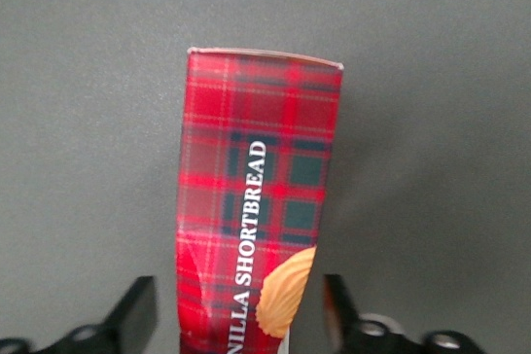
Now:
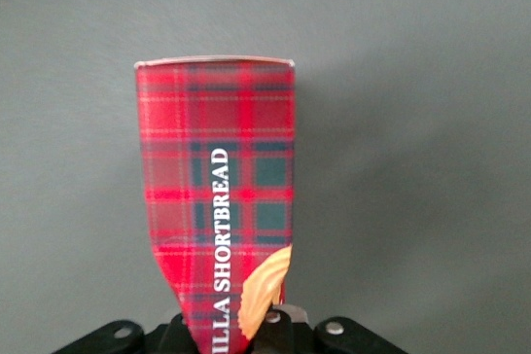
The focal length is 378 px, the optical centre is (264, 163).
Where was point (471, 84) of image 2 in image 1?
[505, 52]
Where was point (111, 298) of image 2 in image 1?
out of view
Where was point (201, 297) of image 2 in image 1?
moved
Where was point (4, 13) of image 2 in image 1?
out of view
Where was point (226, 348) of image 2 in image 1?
moved
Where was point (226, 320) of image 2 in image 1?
moved
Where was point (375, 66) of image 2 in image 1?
[374, 38]
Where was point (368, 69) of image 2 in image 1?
[364, 43]
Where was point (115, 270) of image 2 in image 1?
[53, 327]
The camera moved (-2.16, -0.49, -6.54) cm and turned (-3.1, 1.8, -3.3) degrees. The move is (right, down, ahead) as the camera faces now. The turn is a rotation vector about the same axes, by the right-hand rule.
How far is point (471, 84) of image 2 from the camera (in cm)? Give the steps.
In image 1: (505, 52)
Lens distortion: small
With the camera's turn undone = (505, 52) rotated by (3.1, -1.8, 3.3) degrees = (499, 46)
Parallax in y = 46 - 84 = -38 px
Pixels from centre = 46 - 163 = -117 px
Depth = (focal length * move down - pixels from centre * move ahead) / parallax = (378 * (-0.49) - (-117) * (-6.54)) / (-38) = (-185.22 - 765.18) / (-38) = -950.4 / (-38) = 25.0 cm
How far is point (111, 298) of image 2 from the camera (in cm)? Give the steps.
In image 1: out of view, so can't triangulate
Depth by eye: about 28.9 cm
